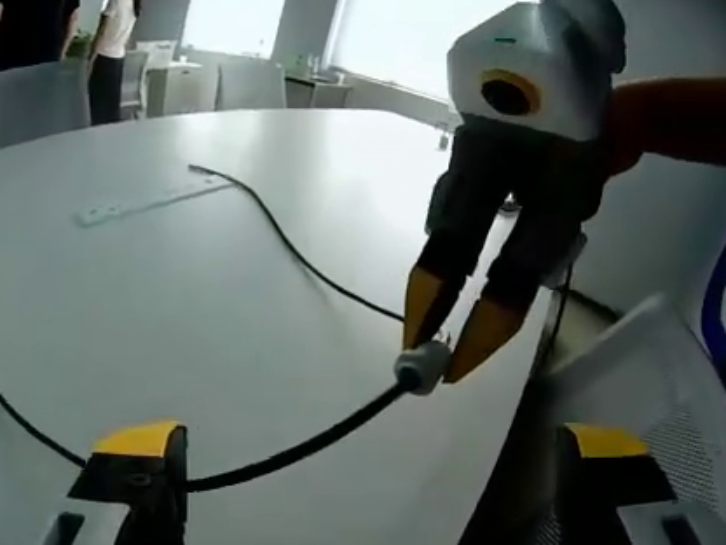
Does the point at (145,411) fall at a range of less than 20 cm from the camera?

no

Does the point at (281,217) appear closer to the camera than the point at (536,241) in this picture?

no

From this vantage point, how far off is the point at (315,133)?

115.0 cm

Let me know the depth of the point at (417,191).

86.2 cm

